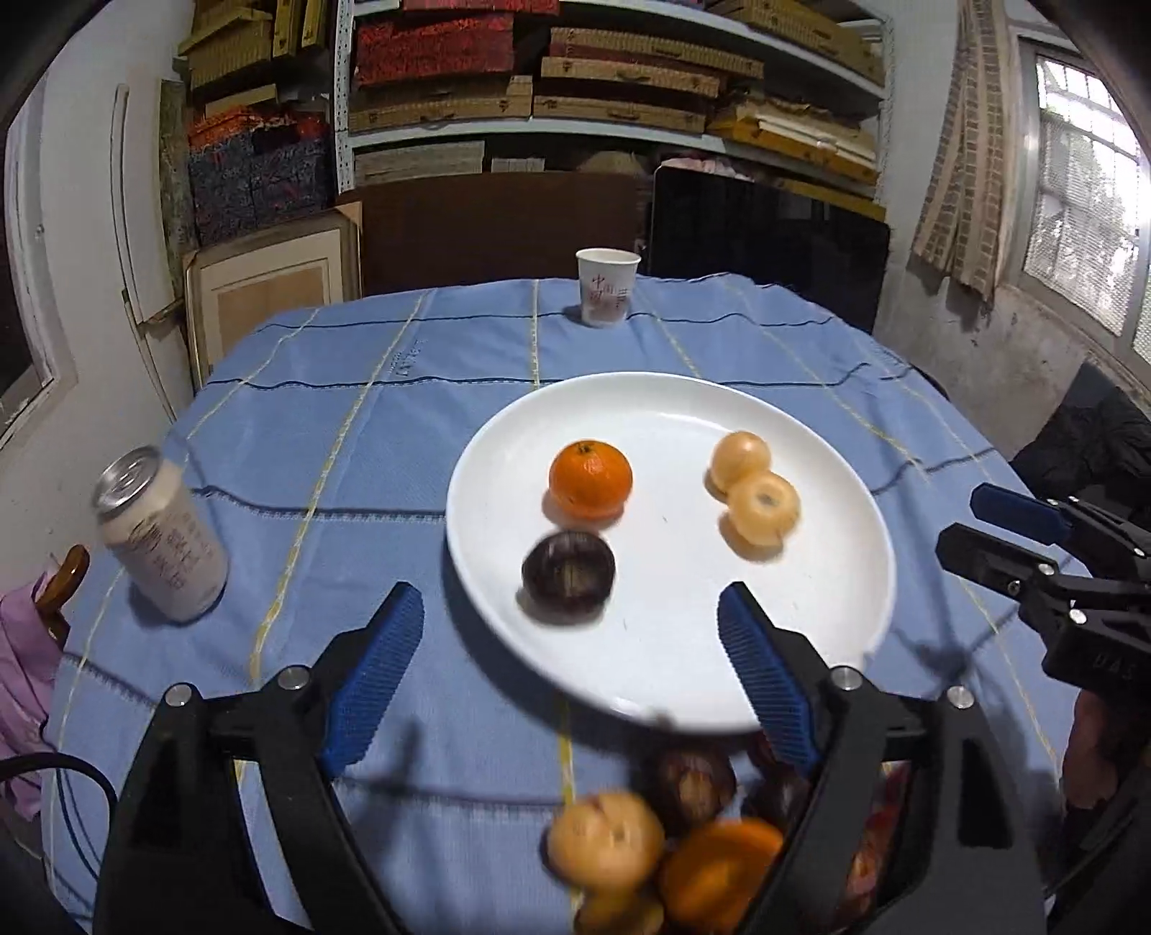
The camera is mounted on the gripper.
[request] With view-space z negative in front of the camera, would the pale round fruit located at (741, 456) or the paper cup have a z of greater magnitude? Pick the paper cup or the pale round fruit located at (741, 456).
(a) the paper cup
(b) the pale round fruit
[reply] a
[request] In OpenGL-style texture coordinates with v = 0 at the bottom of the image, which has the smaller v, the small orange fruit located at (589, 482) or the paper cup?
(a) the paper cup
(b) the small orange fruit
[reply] b
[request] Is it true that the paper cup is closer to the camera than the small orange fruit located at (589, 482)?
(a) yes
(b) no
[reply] b
